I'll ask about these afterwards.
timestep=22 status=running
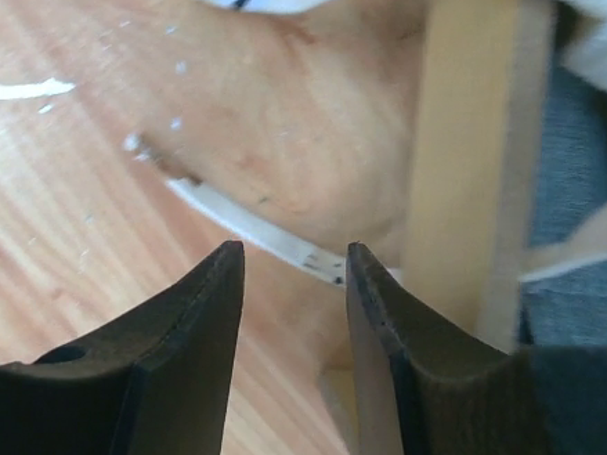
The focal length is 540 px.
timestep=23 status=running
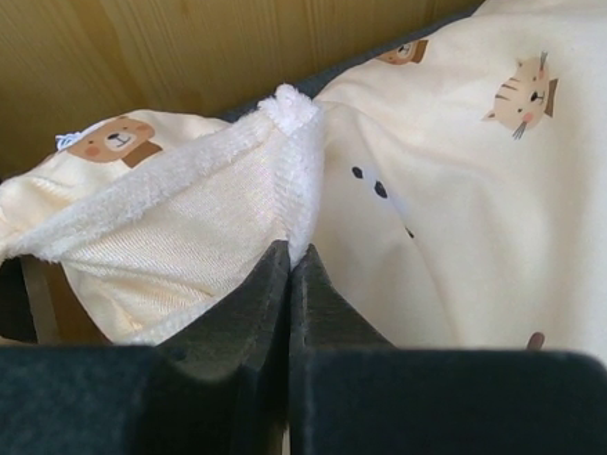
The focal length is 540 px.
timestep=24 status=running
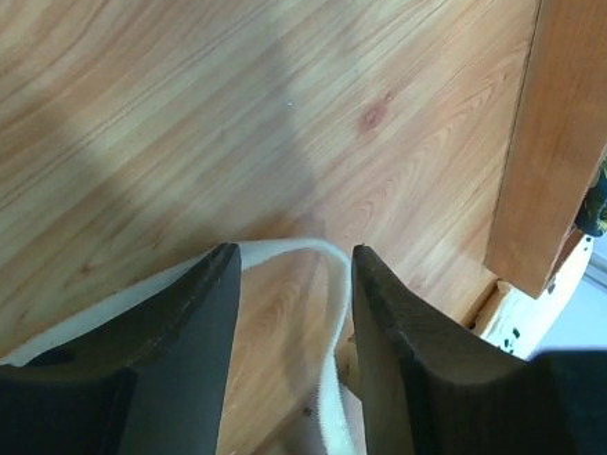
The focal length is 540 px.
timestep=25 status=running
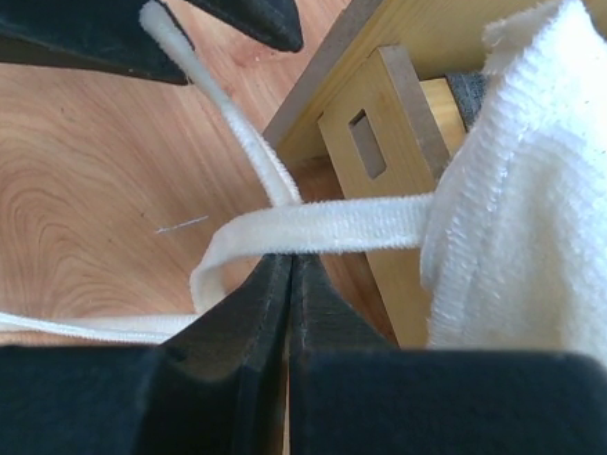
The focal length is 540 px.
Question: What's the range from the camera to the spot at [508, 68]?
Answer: I'd estimate 9.4 cm.

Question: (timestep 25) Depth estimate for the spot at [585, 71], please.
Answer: Its depth is about 8.7 cm.

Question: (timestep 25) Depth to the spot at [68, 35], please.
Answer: Somewhere near 10.9 cm.

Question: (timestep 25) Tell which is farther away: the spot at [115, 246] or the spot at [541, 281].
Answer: I think the spot at [115, 246].

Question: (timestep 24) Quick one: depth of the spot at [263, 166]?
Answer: 14.5 cm or so.

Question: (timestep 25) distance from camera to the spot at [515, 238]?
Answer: I'd say 9.5 cm.

